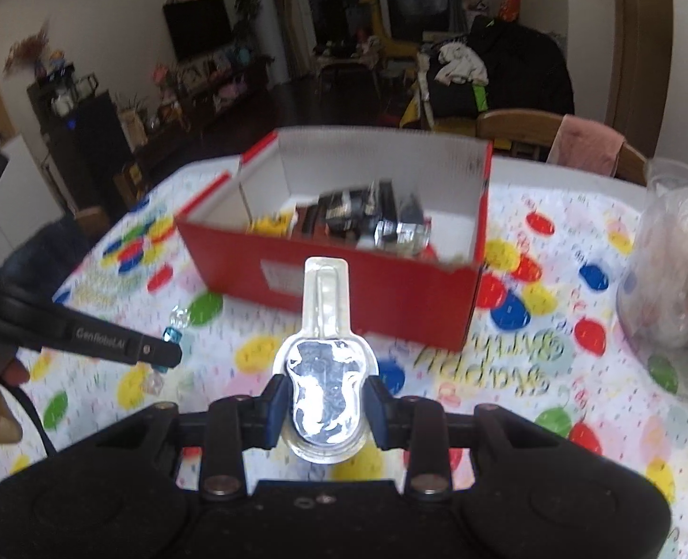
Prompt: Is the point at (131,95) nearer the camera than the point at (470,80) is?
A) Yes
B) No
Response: B) No

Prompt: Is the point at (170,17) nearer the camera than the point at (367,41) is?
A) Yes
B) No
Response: A) Yes

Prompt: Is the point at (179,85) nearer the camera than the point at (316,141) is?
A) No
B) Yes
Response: A) No

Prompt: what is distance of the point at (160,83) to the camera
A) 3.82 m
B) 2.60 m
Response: B) 2.60 m

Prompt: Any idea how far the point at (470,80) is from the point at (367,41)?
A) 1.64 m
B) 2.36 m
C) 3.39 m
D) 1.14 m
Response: B) 2.36 m

